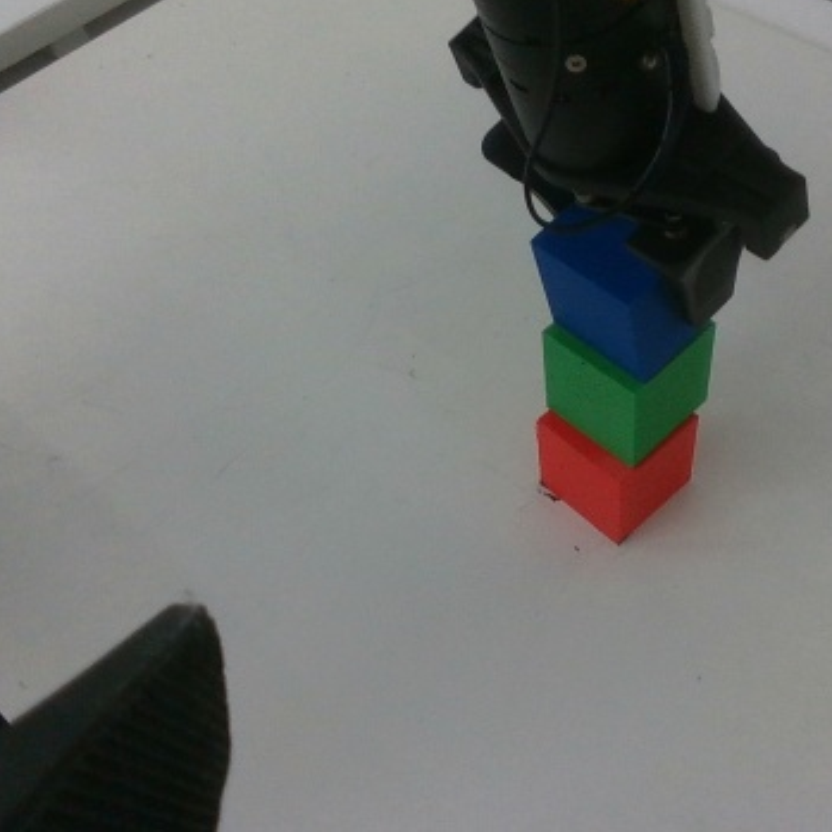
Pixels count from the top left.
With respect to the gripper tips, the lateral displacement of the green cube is 4.4 centimetres right.
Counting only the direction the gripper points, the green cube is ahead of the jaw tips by 29.1 centimetres.
